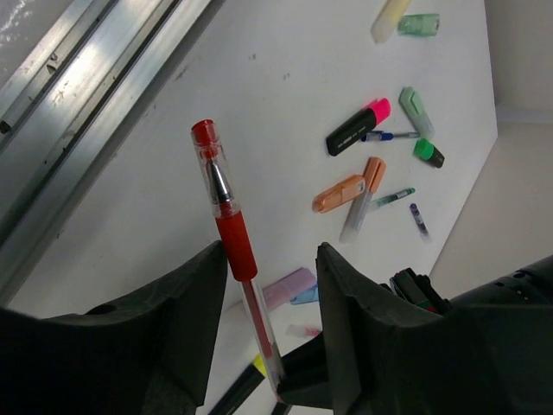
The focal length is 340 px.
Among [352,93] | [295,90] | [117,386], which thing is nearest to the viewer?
[117,386]

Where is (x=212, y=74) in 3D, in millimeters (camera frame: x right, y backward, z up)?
(-55, -258, 100)

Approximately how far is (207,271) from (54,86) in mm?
164

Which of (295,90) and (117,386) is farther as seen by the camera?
(295,90)

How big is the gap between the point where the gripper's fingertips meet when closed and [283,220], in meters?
0.214

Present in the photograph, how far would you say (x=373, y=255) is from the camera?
533 mm

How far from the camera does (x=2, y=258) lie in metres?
0.200

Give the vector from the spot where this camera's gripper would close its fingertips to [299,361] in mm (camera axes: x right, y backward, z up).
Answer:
(14, -27, -63)

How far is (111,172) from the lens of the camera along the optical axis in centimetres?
22.8

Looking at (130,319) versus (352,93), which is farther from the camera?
(352,93)

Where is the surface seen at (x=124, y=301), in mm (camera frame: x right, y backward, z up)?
(-39, -83, -24)

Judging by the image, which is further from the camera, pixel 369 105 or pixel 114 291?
pixel 369 105

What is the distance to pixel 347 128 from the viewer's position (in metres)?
0.378

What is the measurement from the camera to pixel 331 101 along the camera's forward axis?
0.362m

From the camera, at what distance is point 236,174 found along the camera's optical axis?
0.302 m

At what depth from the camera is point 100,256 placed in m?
0.239

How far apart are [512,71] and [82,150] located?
822 mm

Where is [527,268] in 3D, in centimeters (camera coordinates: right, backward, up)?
(14.9, -20.6, -3.9)

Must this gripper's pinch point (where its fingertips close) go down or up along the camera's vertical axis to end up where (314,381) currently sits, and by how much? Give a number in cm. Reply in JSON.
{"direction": "down", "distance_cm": 6.7}

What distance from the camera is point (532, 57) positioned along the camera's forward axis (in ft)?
2.159

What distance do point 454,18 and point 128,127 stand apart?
50.0 centimetres

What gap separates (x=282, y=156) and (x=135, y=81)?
0.497 feet

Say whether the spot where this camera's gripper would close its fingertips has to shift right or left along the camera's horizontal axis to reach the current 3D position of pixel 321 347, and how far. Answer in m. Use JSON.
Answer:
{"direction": "right", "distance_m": 0.026}

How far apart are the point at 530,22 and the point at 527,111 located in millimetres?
244

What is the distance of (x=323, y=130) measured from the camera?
1.200ft

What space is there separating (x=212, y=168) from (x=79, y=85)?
0.466 ft

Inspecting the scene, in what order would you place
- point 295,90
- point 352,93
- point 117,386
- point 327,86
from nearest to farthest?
point 117,386 < point 295,90 < point 327,86 < point 352,93
